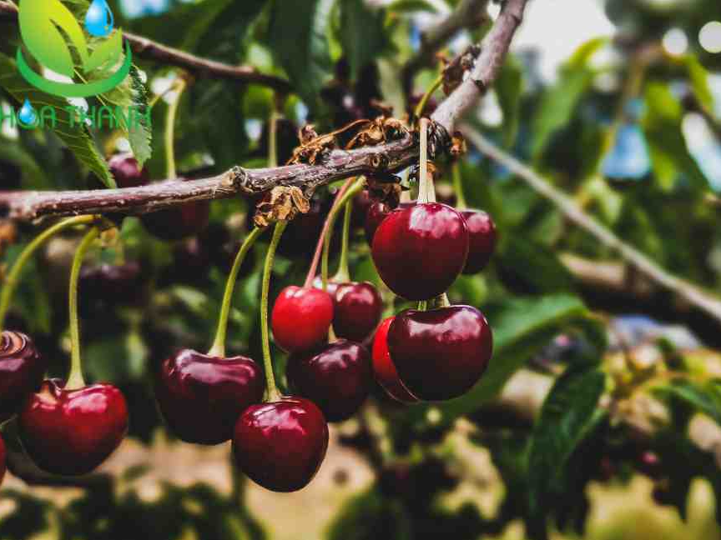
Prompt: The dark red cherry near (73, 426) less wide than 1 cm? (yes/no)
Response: no

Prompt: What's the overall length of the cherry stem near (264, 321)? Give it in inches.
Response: roughly 1.5 in

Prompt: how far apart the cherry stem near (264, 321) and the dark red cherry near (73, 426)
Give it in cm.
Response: roughly 4.5 cm

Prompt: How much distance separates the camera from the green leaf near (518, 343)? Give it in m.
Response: roughly 0.303 m

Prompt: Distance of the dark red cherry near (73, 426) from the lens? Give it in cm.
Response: roughly 19.6 cm

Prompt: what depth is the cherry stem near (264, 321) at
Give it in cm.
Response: roughly 20.4 cm

